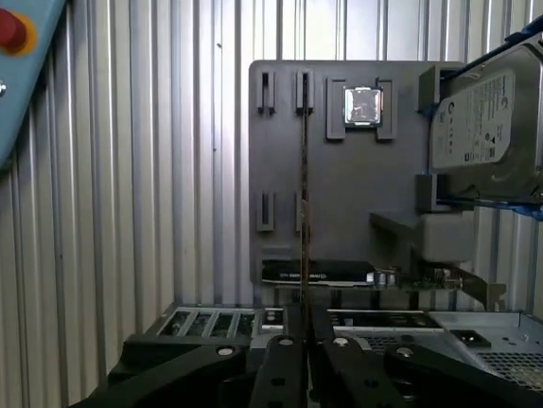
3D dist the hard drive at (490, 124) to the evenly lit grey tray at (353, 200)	13.5 centimetres
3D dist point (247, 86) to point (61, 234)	23.2 centimetres
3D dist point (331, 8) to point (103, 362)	41.4 centimetres
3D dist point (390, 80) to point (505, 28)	12.8 centimetres
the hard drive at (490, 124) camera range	25.3 centimetres
